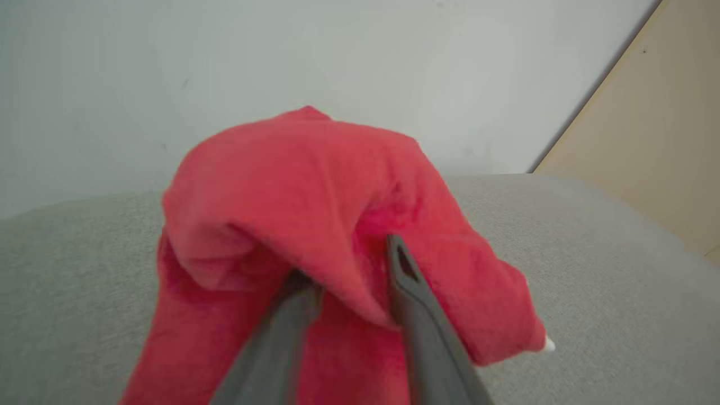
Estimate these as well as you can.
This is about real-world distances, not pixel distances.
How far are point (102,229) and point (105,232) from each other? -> 0.004 meters
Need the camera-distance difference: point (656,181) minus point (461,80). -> 0.126 meters
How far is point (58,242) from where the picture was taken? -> 0.136 meters
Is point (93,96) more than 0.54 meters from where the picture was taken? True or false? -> False
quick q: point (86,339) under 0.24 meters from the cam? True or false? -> True
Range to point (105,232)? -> 0.145 meters
